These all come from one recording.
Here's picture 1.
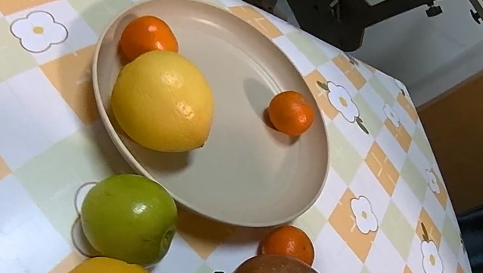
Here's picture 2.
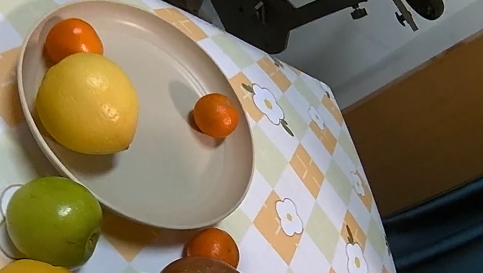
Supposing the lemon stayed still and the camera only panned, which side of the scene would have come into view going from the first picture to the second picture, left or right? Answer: Right.
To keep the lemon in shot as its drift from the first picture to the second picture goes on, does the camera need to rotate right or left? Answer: Left.
